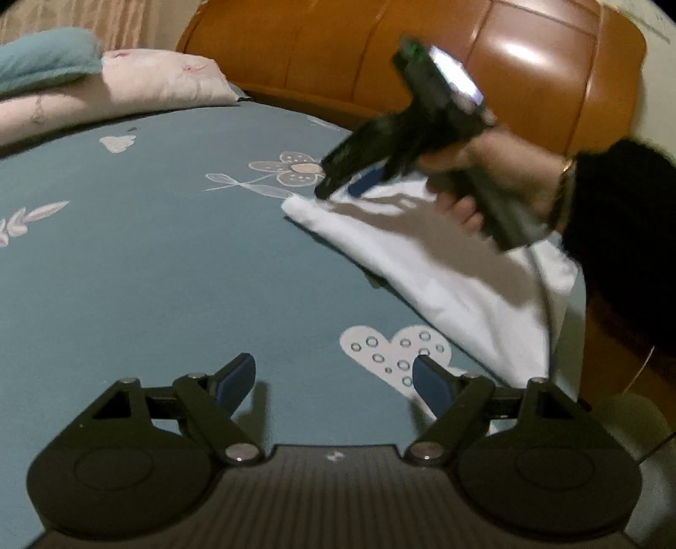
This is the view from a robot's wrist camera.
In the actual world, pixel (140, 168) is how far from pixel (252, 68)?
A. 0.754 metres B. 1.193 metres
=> A
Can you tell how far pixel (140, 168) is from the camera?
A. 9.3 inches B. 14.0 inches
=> B
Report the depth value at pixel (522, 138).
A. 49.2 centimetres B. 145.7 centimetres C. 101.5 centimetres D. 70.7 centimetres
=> A
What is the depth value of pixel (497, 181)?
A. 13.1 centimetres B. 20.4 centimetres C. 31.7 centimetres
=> B
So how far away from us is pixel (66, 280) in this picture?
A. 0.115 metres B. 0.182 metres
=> B
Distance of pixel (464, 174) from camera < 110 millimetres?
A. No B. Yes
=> A
